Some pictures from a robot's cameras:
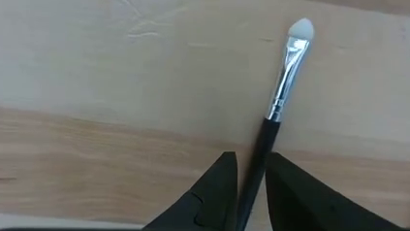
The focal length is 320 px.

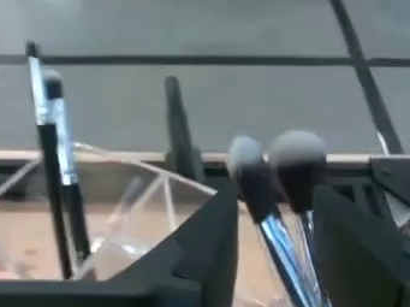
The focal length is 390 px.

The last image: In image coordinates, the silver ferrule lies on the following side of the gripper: left.
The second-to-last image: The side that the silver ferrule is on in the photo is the right.
